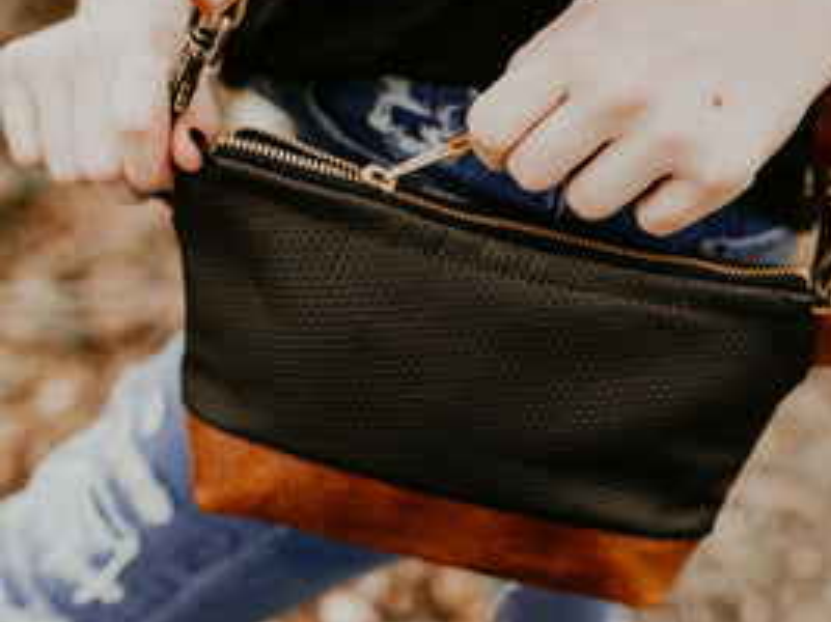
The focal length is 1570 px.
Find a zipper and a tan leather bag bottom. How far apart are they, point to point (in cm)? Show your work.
Zipper: pixel (462, 216), depth ≈ 60.7 cm
Tan leather bag bottom: pixel (424, 524), depth ≈ 65.5 cm
Offset across the image ≈ 12.7 cm
Depth offset = 65.5 - 60.7 = 4.8 cm
Distance = √(offset across the image² + depth offset²) = √(12.7² + 4.8²) = 13.6 cm
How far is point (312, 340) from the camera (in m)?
0.622
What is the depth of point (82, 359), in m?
1.393
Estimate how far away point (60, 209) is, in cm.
158.1
